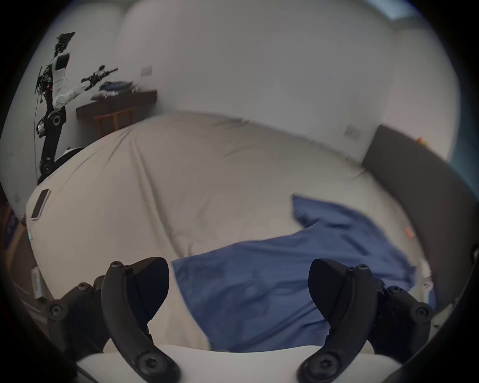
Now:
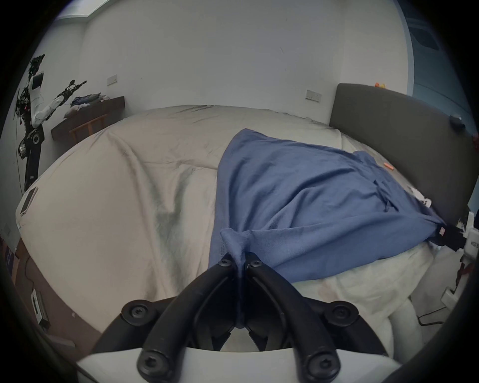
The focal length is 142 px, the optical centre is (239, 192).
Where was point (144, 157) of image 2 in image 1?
[171, 216]
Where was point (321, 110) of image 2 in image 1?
[357, 147]
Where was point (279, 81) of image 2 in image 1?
[321, 110]
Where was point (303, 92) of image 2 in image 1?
[343, 126]
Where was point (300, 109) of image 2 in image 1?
[336, 143]
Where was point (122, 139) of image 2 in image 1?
[145, 160]
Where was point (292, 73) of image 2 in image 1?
[336, 104]
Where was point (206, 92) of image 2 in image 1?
[243, 105]
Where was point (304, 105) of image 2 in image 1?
[341, 139]
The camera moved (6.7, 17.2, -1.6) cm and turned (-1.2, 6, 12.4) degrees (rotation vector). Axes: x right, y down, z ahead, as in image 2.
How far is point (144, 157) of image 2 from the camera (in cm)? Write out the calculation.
In image 1: (171, 216)
Lens distortion: too large to triangulate
Estimated depth ≈ 29.7 cm
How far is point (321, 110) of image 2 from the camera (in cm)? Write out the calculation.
In image 1: (357, 147)
Lens distortion: too large to triangulate
Estimated depth ≈ 116.7 cm
